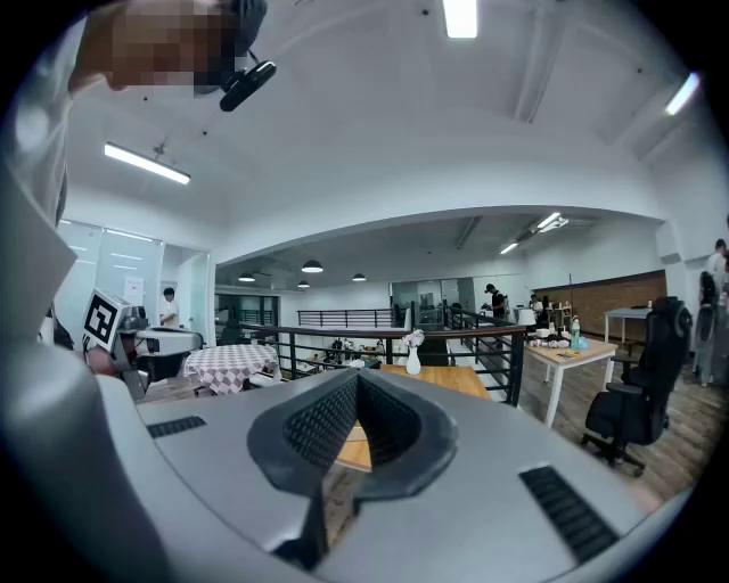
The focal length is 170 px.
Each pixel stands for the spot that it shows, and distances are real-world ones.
Tell me how far it is between the point at [229, 164] and the point at [393, 211].

~2.96 meters

Of the point at [317, 268] and the point at [229, 164], is the latter farther from the camera?

nope

How far is the point at [407, 264] from me, looking through this camera?

Looks like 6.31 meters.

Roughly how far is the point at [383, 203] from the point at [447, 384] in the actual scene?

Straight line: 1.79 meters.

depth of the point at [383, 203]

About 1.78 meters.

